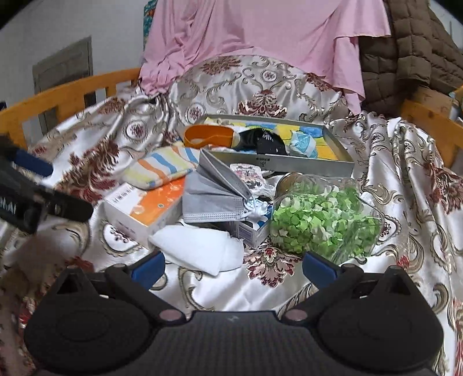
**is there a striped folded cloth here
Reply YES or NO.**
YES

